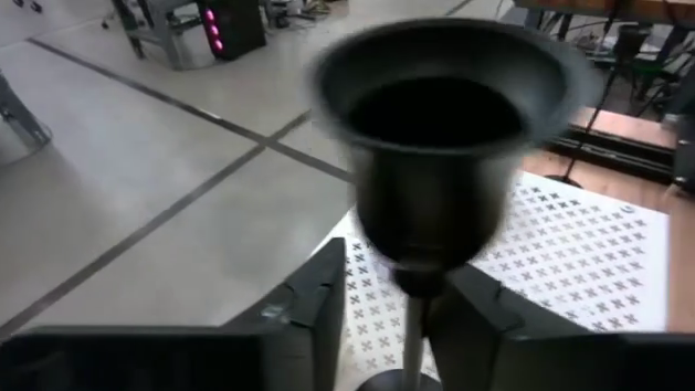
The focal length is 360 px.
Input: What's the distance from my viewpoint to the point at (48, 138)?
(A) 150 cm (B) 235 cm
Output: B
Input: depth check: the point at (223, 271) vs the point at (178, 176), which is farther
(A) the point at (223, 271) (B) the point at (178, 176)
Output: B
Input: If you measured straight from the point at (264, 101) to the point at (223, 271) with a ruler, what would you get?
(A) 150 cm (B) 88 cm
Output: A
